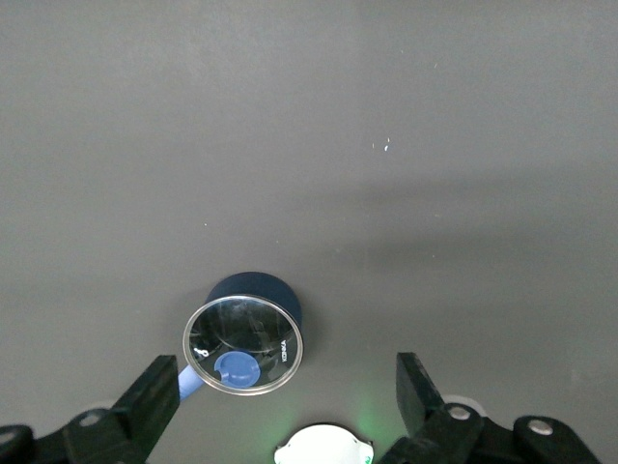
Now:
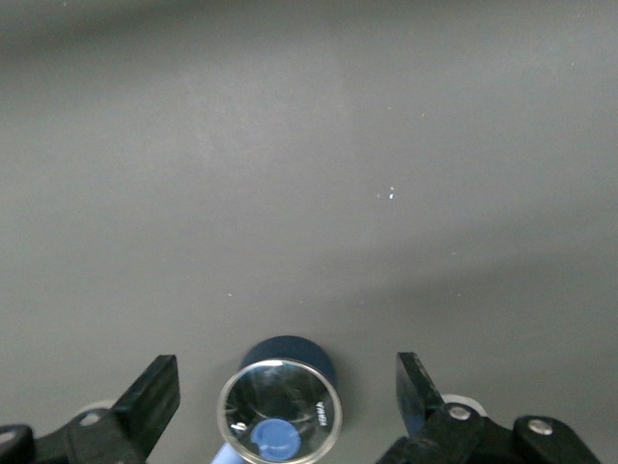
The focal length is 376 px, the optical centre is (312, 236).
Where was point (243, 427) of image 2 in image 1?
[206, 354]
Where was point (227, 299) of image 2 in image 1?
[202, 228]
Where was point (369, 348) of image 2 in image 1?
[337, 294]
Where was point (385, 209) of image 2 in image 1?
[378, 160]
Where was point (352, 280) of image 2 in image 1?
[332, 227]
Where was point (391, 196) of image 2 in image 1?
[386, 148]
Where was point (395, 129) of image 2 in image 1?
[403, 75]
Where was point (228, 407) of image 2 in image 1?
[192, 332]
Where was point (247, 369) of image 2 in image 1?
[216, 302]
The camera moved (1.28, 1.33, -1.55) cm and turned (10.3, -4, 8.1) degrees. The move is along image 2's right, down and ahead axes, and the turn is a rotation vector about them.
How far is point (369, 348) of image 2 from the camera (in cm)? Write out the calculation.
Same point in image 1: (337, 294)
Lens distortion: small
Without the rotation = (337, 294) rotated by (-10.3, 4, -8.1) degrees = (379, 360)
Disparity in y = 360 - 348 = 12 px
Pixels from centre = 360 - 236 = 124 px
Depth = (focal length * move down - pixels from centre * move ahead) / disparity = (376 * 1.33 - 124 * (-1.55)) / 12 = (500.08 - (-192.2)) / 12 = 692.28 / 12 = 57.7 cm
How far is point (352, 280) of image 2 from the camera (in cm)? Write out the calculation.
Same point in image 1: (332, 227)
Lens distortion: small
Without the rotation = (332, 227) rotated by (-10.3, 4, -8.1) degrees = (362, 290)
Disparity in x = 362 - 352 = 10 px
Pixels from centre = 362 - 312 = 50 px
Depth = (focal length * move right - pixels from centre * move ahead) / disparity = (376 * 1.28 - 50 * (-1.55)) / 10 = (481.28 - (-77.5)) / 10 = 558.78 / 10 = 55.9 cm
